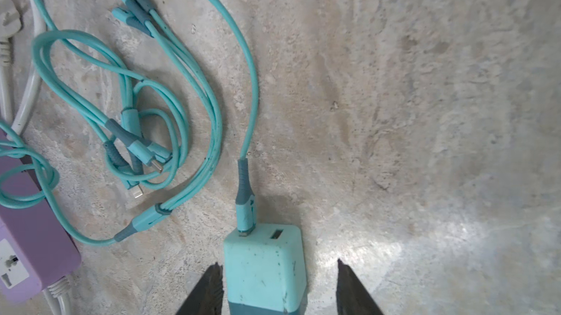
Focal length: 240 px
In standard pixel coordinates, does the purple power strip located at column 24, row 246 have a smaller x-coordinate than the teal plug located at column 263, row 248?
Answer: yes
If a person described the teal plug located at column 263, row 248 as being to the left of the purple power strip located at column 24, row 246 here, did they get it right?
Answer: no
